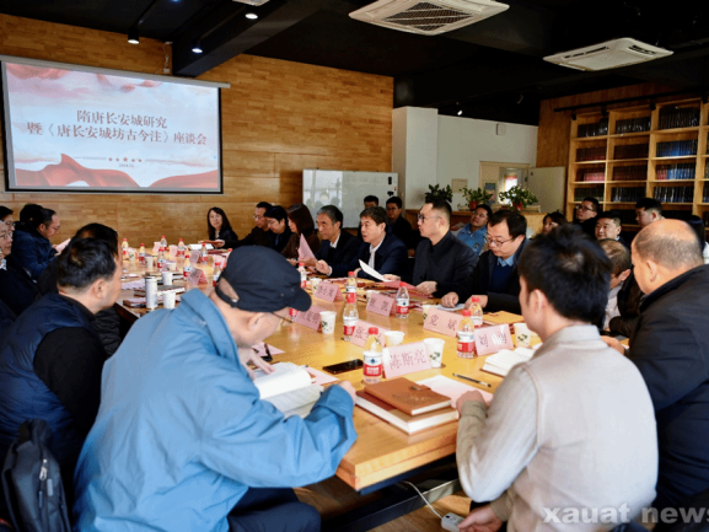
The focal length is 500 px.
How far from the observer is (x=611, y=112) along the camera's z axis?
9037mm

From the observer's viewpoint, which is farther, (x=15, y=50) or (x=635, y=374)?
(x=15, y=50)

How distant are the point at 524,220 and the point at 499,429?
7.34ft

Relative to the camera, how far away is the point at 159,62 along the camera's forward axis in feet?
22.4

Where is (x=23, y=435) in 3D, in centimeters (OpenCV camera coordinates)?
(-73, 38, 110)

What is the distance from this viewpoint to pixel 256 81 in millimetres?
7564

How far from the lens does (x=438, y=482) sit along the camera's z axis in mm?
2537

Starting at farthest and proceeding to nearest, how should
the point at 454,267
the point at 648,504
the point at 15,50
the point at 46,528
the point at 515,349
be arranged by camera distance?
the point at 15,50
the point at 454,267
the point at 515,349
the point at 648,504
the point at 46,528

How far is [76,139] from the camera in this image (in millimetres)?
6321

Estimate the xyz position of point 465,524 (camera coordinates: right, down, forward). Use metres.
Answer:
(0.34, 0.79, 1.54)

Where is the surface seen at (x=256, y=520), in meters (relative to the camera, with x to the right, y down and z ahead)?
(-0.29, 0.74, 1.46)

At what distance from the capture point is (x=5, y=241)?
12.8 feet

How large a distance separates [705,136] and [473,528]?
8.50 meters

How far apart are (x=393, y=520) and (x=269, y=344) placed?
98cm

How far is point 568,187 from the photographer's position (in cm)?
982

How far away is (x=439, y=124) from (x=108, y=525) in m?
9.35

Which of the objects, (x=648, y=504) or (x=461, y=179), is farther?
(x=461, y=179)

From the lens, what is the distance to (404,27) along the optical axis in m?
4.19

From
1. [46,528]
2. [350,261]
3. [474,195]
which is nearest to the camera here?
[46,528]

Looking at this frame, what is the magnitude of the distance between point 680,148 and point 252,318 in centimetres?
900

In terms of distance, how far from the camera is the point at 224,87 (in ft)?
23.9

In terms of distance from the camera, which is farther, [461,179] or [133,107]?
[461,179]

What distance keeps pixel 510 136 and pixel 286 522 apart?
10.2m
